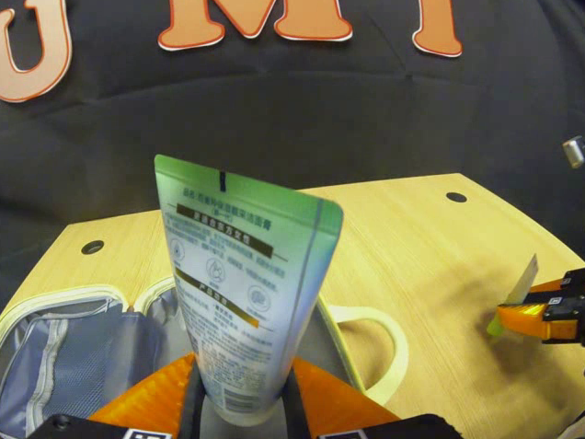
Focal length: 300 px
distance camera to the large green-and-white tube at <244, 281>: 0.07m
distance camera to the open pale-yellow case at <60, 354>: 0.24m
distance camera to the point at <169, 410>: 0.08m
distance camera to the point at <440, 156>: 0.69m
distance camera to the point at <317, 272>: 0.07m
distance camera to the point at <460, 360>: 0.28m
